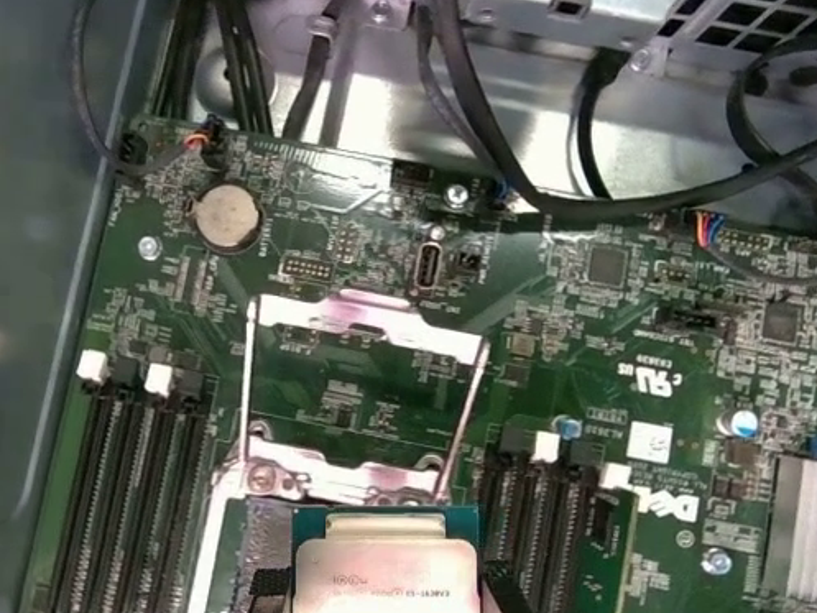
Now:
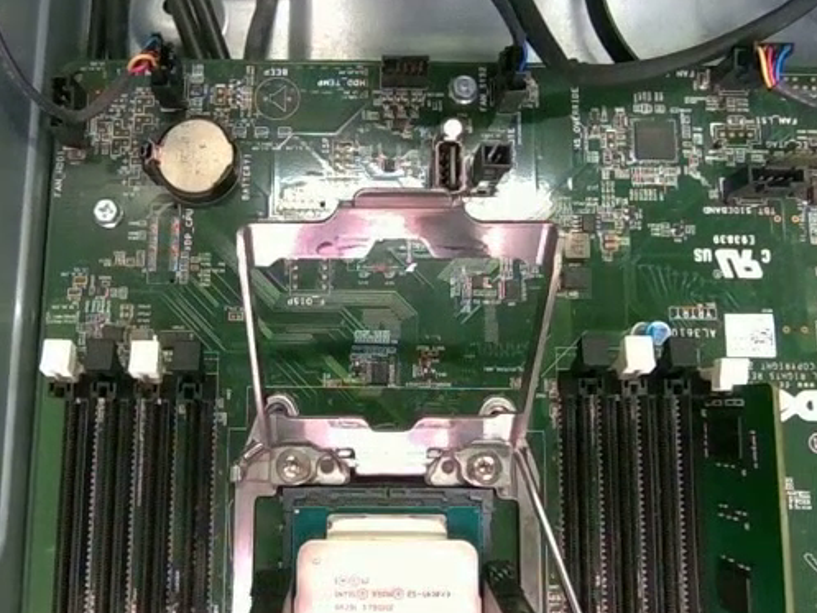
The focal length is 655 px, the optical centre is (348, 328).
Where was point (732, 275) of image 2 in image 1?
[646, 390]
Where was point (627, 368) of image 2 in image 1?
[534, 456]
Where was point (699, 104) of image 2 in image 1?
[650, 242]
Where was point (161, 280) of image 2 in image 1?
[183, 310]
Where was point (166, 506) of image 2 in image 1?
[157, 492]
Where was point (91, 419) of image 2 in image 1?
[109, 414]
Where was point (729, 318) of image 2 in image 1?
[635, 425]
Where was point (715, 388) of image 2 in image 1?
[601, 485]
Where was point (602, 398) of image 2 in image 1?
[517, 472]
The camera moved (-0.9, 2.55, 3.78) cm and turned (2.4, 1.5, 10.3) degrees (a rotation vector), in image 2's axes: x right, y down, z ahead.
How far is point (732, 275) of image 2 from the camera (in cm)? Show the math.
In image 1: (646, 390)
Lens distortion: small
Corrected for the turn = (646, 390) rotated by (-2.4, -1.5, -10.3) degrees = (635, 364)
Parallax in x = 635 - 732 = -97 px
Pixels from centre = 635 - 348 = 287 px
Depth = (focal length · move right - pixels from centre · move ahead) / parallax = (655 · (-0.9) - 287 · 3.78) / (-97) = (-589.5 - 1084.86) / (-97) = -1674.36 / (-97) = 17.3 cm
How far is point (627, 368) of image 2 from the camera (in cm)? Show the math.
In image 1: (534, 456)
Lens distortion: small
Corrected for the turn = (534, 456) rotated by (-2.4, -1.5, -10.3) degrees = (539, 450)
Parallax in x = 539 - 627 = -88 px
Pixels from centre = 539 - 348 = 191 px
Depth = (focal length · move right - pixels from centre · move ahead) / parallax = (655 · (-0.9) - 191 · 3.78) / (-88) = (-589.5 - 721.98) / (-88) = -1311.48 / (-88) = 14.9 cm
